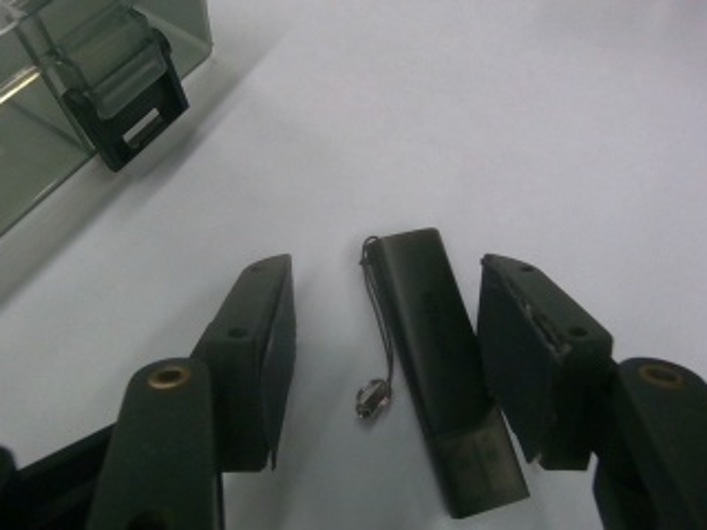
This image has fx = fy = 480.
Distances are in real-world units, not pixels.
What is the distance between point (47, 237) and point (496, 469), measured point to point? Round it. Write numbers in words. Eleven centimetres.
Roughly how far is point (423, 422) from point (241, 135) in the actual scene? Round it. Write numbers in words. Nine centimetres.
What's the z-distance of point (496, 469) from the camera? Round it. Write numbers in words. Ten centimetres.
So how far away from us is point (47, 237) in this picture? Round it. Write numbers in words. Eleven centimetres.
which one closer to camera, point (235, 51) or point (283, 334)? Point (283, 334).
